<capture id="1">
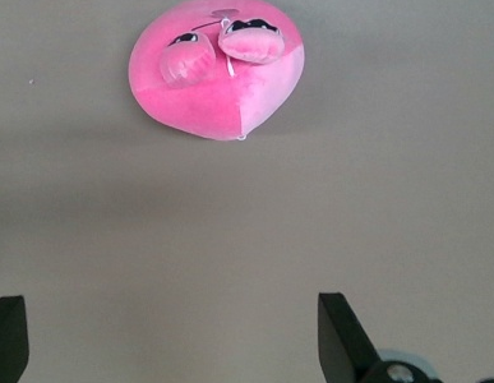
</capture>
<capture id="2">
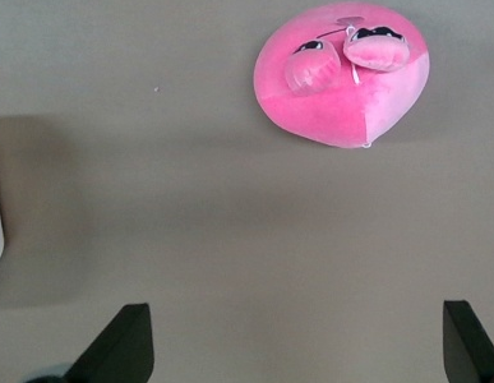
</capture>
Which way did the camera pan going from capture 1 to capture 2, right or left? left
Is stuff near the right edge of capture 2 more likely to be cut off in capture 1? no
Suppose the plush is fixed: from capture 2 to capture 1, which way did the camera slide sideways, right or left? right
